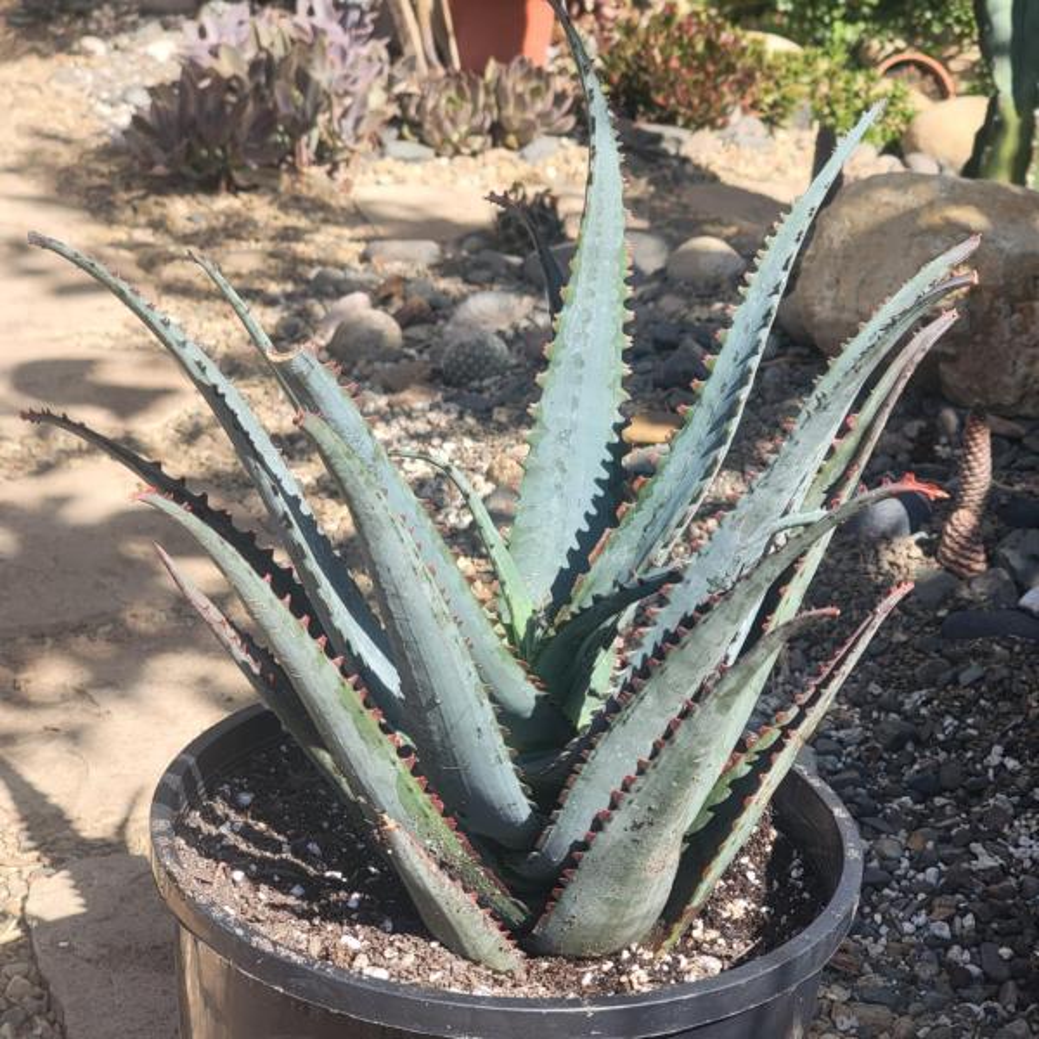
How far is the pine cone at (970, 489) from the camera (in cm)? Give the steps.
Edges: (970, 415), (961, 577)
Actual size ~ 35.7 cm
Apparent size = sqrt((970 - 961)**2 + (577 - 415)**2) = 162 px
Focal length ~ 1610 px
Depth = focal length * actual size / apparent size = 1610 * 35.7 / 162 = 354.8 cm
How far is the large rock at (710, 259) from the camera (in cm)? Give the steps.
Edges: (665, 263), (746, 263)
Actual size ~ 26.1 cm
Apparent size = 746 - 665 = 81 px
Depth = focal length * actual size / apparent size = 1610 * 26.1 / 81 = 518.8 cm
